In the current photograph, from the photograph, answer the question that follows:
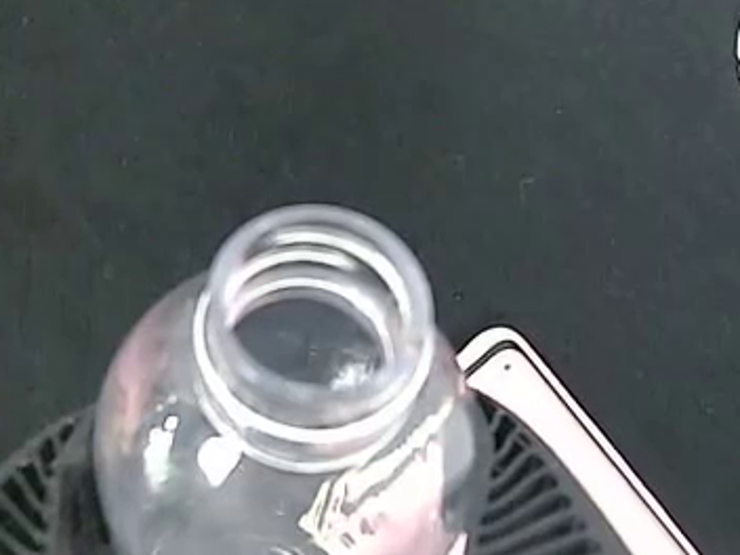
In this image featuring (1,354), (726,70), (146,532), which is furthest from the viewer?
(726,70)

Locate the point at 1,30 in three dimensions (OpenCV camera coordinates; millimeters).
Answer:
(-97, -65, 244)

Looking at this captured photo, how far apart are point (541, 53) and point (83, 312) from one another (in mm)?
151

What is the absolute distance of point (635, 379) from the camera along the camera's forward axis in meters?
0.274

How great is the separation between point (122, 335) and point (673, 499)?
0.509 feet

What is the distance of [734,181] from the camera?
29.6 cm

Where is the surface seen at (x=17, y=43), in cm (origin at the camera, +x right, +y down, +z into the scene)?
(-9.2, -6.2, 24.5)

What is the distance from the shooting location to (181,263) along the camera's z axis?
0.802 ft

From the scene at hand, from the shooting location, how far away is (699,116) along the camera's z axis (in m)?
0.297

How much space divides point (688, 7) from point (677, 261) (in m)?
0.079

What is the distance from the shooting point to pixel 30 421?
226 mm

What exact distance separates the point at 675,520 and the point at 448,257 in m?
0.094

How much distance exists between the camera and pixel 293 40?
266mm

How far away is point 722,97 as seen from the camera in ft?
0.985

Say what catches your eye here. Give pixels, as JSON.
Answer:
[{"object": "clear topless bottle", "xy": [310, 305]}]

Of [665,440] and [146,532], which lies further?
[665,440]

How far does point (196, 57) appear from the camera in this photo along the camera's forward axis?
0.845ft

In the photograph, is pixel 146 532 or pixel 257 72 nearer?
pixel 146 532
